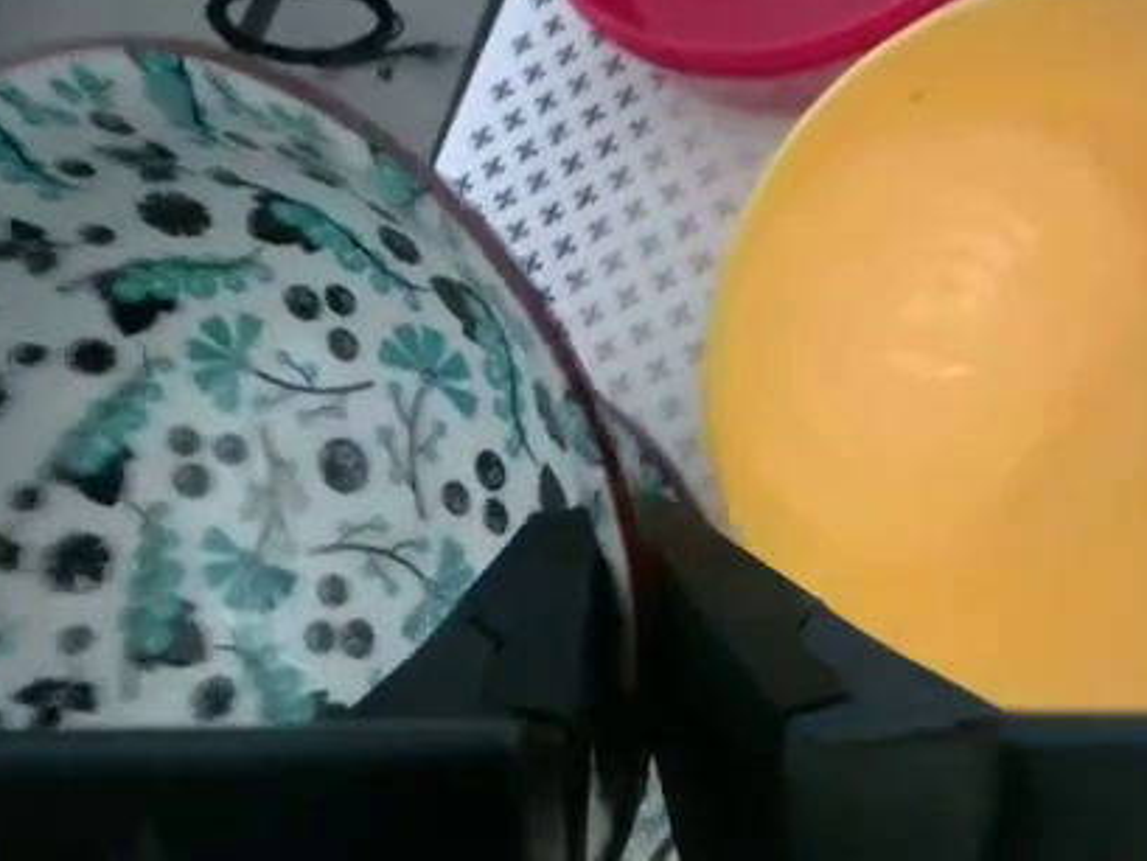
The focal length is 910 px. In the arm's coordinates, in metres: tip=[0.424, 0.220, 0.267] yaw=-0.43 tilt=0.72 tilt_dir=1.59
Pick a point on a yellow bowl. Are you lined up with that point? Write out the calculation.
Yellow bowl: pixel (1055, 357)
Going straight down, the gripper lands at: (743, 579)
Error right in the image ≈ 0.075 m
Error up in the image ≈ 0.048 m
Image right, in the arm's axes = (cos(yaw), sin(yaw)) = (cos(-0.43), sin(-0.43)) = (0.909, -0.417)
Image up, in the arm's axes = (-sin(yaw), cos(yaw)) = (0.417, 0.909)
Move = error right × image right + error up × image up = 0.075 × (0.909, -0.417) + 0.048 × (0.417, 0.909) = (0.088, 0.012) m
Goal = tip + move = (0.424, 0.220) + (0.088, 0.012) = (0.512, 0.232) m
Distance to move = √(0.088² + 0.012²) = 0.089 m
Lined up (within 0.02 m)? 0.089 ≥ 0.02, so no
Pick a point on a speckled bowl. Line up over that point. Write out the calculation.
Speckled bowl: pixel (189, 413)
Going straight down, the gripper lands at: (743, 579)
Error right in the image ≈ -0.088 m
Error up in the image ≈ 0.028 m
Image right, in the arm's axes = (cos(yaw), sin(yaw)) = (cos(-0.43), sin(-0.43)) = (0.909, -0.417)
Image up, in the arm's axes = (-sin(yaw), cos(yaw)) = (0.417, 0.909)
Move = error right × image right + error up × image up = -0.088 × (0.909, -0.417) + 0.028 × (0.417, 0.909) = (-0.068, 0.062) m
Goal = tip + move = (0.424, 0.220) + (-0.068, 0.062) = (0.356, 0.282) m
Distance to move = √((-0.068)² + 0.062²) = 0.092 m
Lined up to begin with (within 0.02 m)? 0.092 ≥ 0.02, so no
